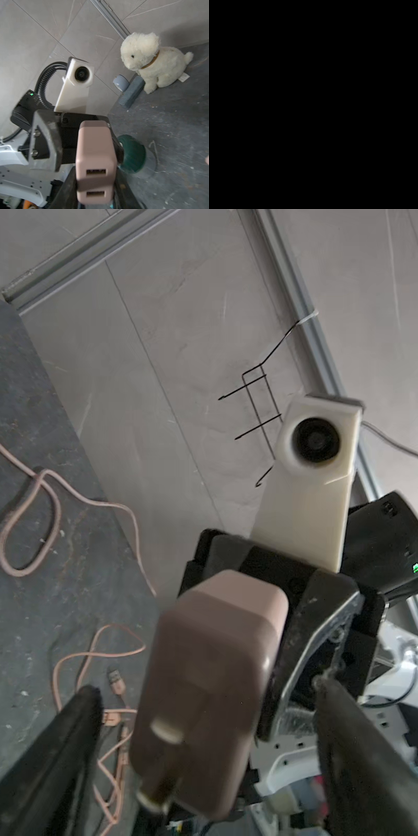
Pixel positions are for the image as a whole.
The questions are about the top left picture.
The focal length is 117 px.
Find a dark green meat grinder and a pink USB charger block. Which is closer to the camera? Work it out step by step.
Dark green meat grinder: at (132, 153), depth ≈ 28.7 cm
Pink USB charger block: at (93, 144), depth ≈ 7.6 cm
Depths: 7.6 < 28.7
Closer to the camera: pink USB charger block
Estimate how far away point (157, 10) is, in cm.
46.4
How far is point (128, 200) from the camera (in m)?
0.060
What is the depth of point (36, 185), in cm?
39.8
